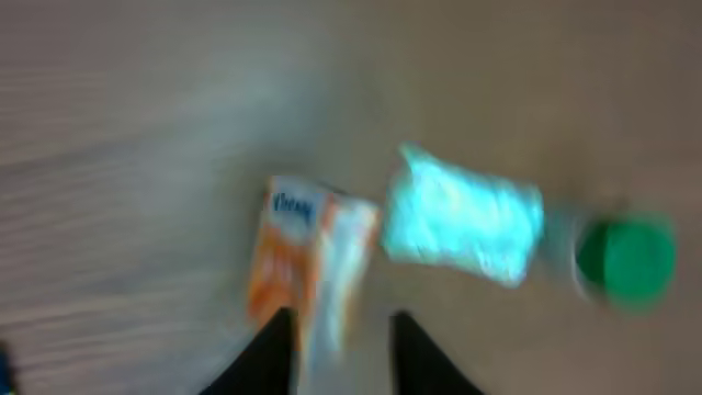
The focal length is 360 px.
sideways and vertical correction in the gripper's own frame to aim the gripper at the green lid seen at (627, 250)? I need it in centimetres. right 18.9 centimetres, down 6.1 centimetres
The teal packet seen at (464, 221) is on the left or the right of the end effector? right
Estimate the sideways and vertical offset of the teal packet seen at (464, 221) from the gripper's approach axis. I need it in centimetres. right 9.0 centimetres, down 6.1 centimetres
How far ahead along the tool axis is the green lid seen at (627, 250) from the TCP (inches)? ~5.2 inches
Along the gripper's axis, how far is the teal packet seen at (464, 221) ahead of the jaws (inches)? ~6.8 inches
